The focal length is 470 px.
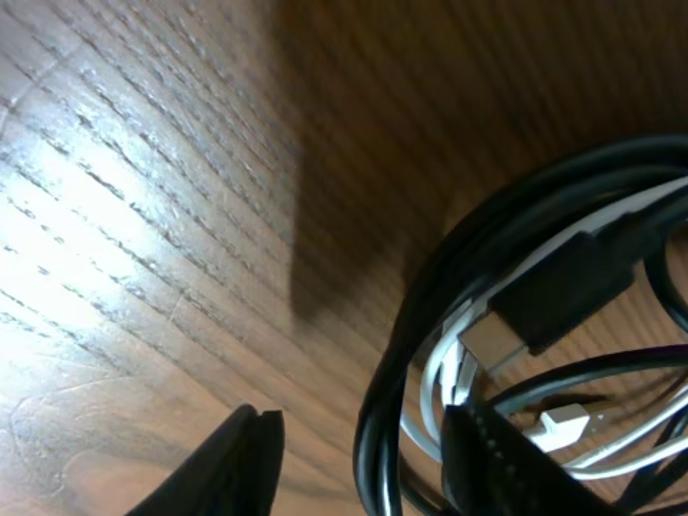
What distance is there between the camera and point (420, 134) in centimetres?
9.0

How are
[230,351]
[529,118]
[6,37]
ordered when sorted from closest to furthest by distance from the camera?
[6,37], [529,118], [230,351]

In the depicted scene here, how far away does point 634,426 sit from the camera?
0.514 feet

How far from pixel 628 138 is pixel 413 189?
4.4 centimetres

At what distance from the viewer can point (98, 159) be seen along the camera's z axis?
0.084 metres

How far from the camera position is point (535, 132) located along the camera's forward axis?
9.4 centimetres

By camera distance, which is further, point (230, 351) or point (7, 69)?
point (230, 351)

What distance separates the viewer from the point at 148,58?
0.249 ft

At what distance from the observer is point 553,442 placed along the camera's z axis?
0.478 feet

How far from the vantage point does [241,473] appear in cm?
7.7

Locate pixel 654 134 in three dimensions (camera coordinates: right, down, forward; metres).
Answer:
(0.062, -0.025, 0.093)

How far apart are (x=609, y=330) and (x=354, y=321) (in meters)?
0.073

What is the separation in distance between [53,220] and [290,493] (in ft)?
0.374

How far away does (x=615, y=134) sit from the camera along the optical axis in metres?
0.096

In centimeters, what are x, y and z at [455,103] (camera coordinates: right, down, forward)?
(2.1, -2.9, 8.8)

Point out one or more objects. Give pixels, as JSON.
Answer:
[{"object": "cables", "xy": [566, 293]}]

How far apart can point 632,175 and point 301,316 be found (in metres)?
0.075

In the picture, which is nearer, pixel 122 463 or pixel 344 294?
pixel 344 294
